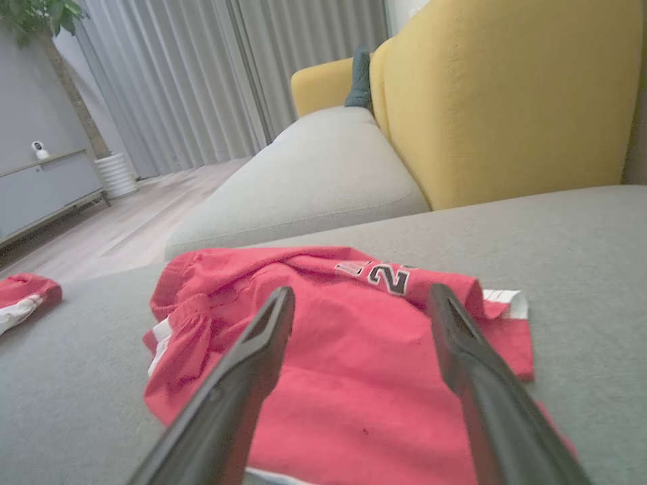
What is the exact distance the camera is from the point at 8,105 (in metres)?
2.687

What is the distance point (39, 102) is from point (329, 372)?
12.535ft

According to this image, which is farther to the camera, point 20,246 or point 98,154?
point 98,154

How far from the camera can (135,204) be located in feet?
9.352

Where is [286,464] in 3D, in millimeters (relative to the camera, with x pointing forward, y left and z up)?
(162, 19, -113)

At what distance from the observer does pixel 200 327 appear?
24.9 centimetres

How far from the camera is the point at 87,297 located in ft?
1.461

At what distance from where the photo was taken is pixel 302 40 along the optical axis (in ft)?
11.028

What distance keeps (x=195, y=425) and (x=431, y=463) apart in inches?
5.24

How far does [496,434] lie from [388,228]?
14.46 inches

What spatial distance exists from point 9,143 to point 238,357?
3520 millimetres

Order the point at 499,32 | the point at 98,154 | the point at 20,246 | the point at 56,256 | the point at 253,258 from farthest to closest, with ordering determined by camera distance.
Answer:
the point at 98,154, the point at 20,246, the point at 56,256, the point at 499,32, the point at 253,258

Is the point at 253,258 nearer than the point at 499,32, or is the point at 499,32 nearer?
the point at 253,258

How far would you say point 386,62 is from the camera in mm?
1286

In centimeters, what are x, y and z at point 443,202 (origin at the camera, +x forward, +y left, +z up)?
(60.8, -22.3, 7.5)

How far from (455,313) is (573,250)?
0.866 ft

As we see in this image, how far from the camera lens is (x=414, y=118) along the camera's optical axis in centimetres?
73.2

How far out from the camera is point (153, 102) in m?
3.682

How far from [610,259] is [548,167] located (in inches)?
12.29

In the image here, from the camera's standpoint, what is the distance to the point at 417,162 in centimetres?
77.5

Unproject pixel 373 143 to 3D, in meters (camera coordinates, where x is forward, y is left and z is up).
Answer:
(1.074, -0.161, 0.315)

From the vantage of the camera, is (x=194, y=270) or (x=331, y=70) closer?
(x=194, y=270)

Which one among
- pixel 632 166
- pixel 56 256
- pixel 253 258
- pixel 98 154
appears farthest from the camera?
pixel 98 154
